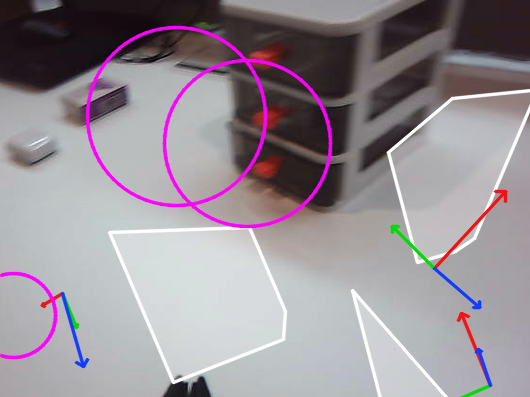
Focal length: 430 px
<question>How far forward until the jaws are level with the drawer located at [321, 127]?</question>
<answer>Roughly 11in</answer>
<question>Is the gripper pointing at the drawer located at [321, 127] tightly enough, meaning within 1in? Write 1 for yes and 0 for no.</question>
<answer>0</answer>
